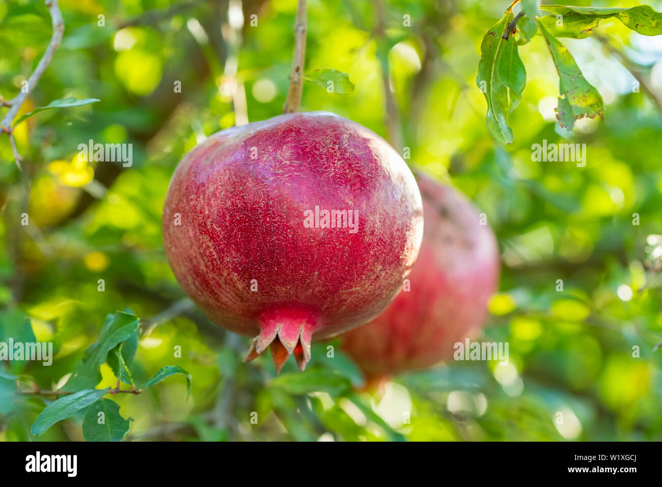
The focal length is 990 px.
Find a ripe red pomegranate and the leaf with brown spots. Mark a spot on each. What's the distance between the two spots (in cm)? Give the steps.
Ripe red pomegranate: pixel (292, 229), depth ≈ 35.5 cm
Leaf with brown spots: pixel (571, 87), depth ≈ 38.5 cm
Offset across the image ≈ 12.2 cm
Depth offset = 38.5 − 35.5 = 3.0 cm
Total distance = √(offset across the image² + depth offset²) = √(12.2² + 3.0²) = 12.6 cm
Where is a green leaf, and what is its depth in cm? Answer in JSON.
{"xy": [500, 77], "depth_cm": 38.1}
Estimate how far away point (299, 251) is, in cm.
35.6
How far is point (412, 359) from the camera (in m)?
0.540
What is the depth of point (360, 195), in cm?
35.7
